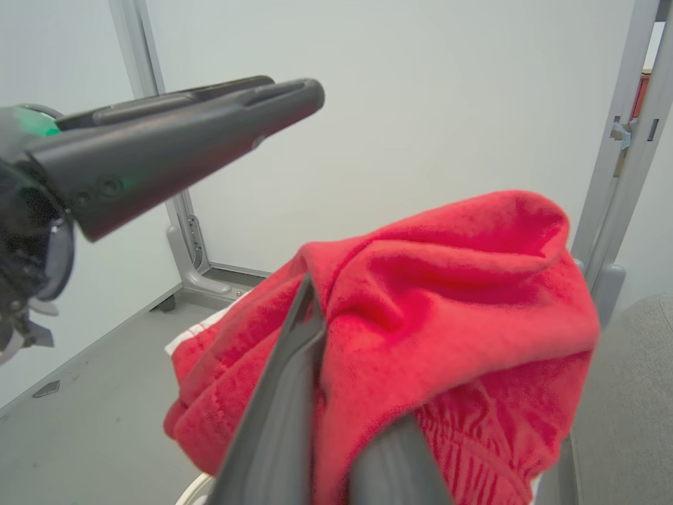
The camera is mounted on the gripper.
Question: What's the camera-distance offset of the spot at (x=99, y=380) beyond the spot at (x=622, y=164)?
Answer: Depth difference is 16.8 cm.

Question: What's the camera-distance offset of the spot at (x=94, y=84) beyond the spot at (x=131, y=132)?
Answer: Depth difference is 57.2 cm.

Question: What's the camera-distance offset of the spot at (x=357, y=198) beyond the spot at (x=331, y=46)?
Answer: Depth difference is 12.3 cm.

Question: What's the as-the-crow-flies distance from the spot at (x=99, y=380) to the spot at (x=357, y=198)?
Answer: Around 73.7 cm.

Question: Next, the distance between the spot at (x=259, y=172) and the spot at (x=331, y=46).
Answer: My estimate is 33.3 cm.

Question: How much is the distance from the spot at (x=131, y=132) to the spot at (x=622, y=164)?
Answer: Close to 75.1 cm.

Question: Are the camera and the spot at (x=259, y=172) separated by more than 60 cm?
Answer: yes

